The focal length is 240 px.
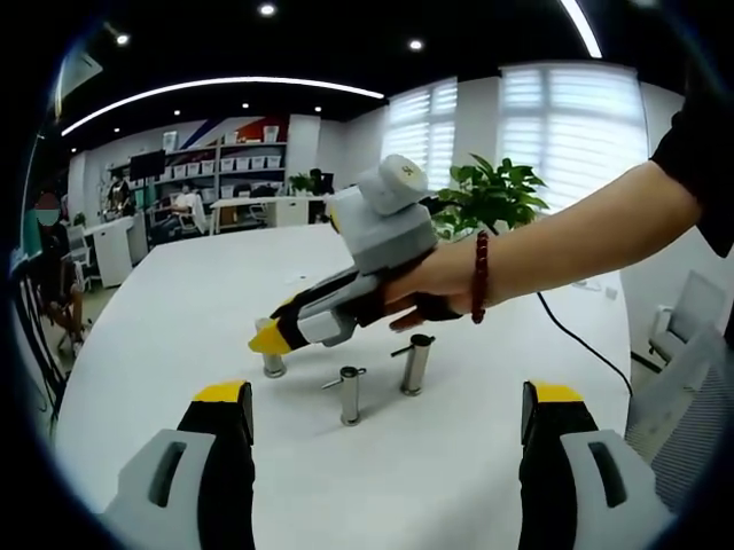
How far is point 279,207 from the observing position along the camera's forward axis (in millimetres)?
2644

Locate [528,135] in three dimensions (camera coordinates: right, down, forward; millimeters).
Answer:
(1571, -1544, 1928)

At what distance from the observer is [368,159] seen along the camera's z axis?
461.2cm

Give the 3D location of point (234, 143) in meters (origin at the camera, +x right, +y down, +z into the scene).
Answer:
(-2.975, -2.744, 3.694)

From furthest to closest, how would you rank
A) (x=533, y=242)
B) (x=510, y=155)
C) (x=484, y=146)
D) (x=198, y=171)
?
(x=198, y=171) → (x=484, y=146) → (x=510, y=155) → (x=533, y=242)

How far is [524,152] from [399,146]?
236.0 cm

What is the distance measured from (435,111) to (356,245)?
389.2cm

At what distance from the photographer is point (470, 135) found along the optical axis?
99.83 inches

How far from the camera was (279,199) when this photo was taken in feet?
8.595

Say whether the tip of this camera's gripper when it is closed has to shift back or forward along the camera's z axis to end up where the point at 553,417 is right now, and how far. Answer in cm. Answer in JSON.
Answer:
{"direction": "back", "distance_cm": 5.3}

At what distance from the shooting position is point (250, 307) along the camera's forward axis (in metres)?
0.354

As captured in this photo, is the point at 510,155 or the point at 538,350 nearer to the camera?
the point at 538,350

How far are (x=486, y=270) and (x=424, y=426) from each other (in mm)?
148

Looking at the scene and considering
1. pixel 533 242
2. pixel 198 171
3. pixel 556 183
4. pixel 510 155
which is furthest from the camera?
pixel 198 171

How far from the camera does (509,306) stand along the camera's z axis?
1.416 feet

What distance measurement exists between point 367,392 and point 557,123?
2.843m

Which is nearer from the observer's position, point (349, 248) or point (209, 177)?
point (349, 248)

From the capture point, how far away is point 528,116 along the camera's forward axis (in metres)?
1.851

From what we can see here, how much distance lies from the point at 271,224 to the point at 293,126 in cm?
296.7

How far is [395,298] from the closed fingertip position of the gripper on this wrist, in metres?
0.081

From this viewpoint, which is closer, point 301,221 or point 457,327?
point 457,327

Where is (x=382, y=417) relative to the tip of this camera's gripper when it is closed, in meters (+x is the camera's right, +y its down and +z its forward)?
(-0.003, 0.069, 0.083)

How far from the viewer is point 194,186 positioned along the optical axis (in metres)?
3.529

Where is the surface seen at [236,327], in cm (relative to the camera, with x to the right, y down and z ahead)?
(-20.7, 6.8, 30.0)

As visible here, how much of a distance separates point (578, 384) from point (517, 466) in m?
0.169

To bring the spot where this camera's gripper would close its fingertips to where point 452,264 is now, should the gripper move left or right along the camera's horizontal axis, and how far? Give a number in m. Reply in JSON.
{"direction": "right", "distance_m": 0.046}

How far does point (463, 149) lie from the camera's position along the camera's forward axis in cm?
266.8
